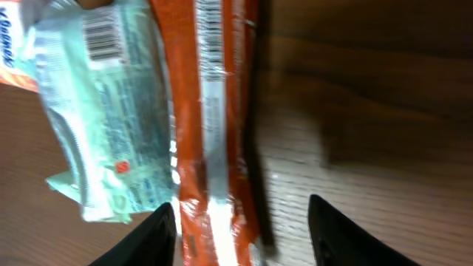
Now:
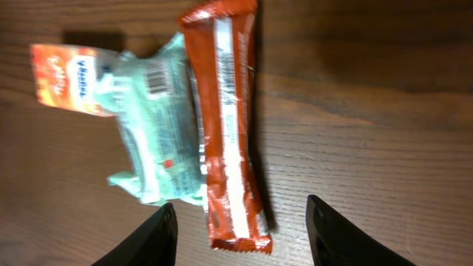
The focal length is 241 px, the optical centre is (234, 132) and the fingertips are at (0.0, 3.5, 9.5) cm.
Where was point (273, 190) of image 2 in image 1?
[275, 207]
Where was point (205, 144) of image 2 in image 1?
[178, 140]
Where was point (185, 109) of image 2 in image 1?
[149, 86]
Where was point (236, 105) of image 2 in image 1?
[224, 82]
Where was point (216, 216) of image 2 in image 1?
[194, 243]
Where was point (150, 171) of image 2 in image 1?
[94, 176]
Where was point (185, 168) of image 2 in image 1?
[150, 174]
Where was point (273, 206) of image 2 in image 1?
[274, 228]
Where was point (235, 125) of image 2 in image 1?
[221, 113]
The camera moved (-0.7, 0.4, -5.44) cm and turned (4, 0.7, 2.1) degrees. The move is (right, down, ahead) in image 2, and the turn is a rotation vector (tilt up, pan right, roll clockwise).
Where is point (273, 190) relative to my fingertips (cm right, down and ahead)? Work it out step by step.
Same point in image 1: (275, 207)
Lens distortion: small
Without the rotation = (275, 207) rotated by (-4, -0.7, -2.1) degrees = (276, 224)
Parallax in y = 224 − 190 = 34 px
Pixels from centre = 224 − 132 = 92 px
Depth = (focal length × move down − pixels from centre × move ahead) / parallax = (241 × 0.4 − 92 × (-5.44)) / 34 = (96.4 − (-500.48)) / 34 = 596.88 / 34 = 17.6 cm
Right of the camera = (x − centre x) × depth / focal length = (273 − 234) × 17.6 / 241 = 2.8 cm
Down from the camera = (y − centre y) × depth / focal length = (190 − 132) × 17.6 / 241 = 4.2 cm
From the fingertips = (right, down, depth) − fingertips = (2.8, 4.2, 17.6) − (0.0, 3.5, 9.5) = (2.8, 0.7, 8.1) cm
Between the fingers? no
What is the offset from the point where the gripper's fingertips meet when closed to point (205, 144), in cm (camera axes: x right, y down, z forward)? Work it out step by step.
Same point in image 1: (178, 140)
Lens distortion: small
Without the rotation = (178, 140) rotated by (-4, -0.7, -2.1) degrees = (175, 159)
Parallax in x = 175 − 205 = -30 px
Pixels from centre = 175 − 234 = -59 px
Depth = (focal length × move right − pixels from centre × move ahead) / parallax = (241 × (-0.7) − (-59) × (-5.44)) / (-30) = (-168.7 − 320.96) / (-30) = -489.66 / (-30) = 16.3 cm
Right of the camera = (x − centre x) × depth / focal length = (205 − 234) × 16.3 / 241 = -2.0 cm
Down from the camera = (y − centre y) × depth / focal length = (144 − 132) × 16.3 / 241 = 0.8 cm
From the fingertips = (right, down, depth) − fingertips = (-2.0, 0.8, 16.3) − (0.0, 3.5, 9.5) = (-2.0, -2.7, 6.8) cm
Between the fingers? no
